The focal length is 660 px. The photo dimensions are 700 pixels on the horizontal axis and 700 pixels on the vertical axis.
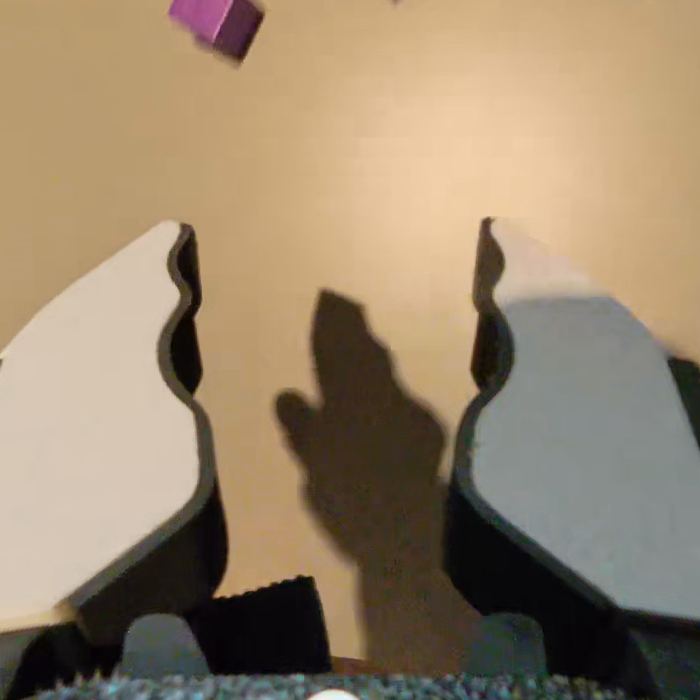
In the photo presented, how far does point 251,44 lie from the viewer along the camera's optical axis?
0.22 meters

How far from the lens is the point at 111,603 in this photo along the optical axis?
2.62 inches

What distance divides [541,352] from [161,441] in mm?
53

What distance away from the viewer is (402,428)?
0.23 metres

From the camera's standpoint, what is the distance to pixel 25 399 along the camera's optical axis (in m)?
0.09

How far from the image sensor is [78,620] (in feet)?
0.21

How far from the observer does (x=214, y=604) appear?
24.6 cm

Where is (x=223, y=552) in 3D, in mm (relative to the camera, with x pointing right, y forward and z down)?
(-15, 78, 23)

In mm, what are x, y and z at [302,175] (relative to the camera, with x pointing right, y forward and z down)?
(-17, 225, -62)

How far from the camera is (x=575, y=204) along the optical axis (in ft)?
0.67

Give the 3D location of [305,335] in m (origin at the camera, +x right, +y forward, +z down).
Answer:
(-0.015, 0.231, -0.006)

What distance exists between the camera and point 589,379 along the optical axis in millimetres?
91

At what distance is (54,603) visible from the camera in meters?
0.07
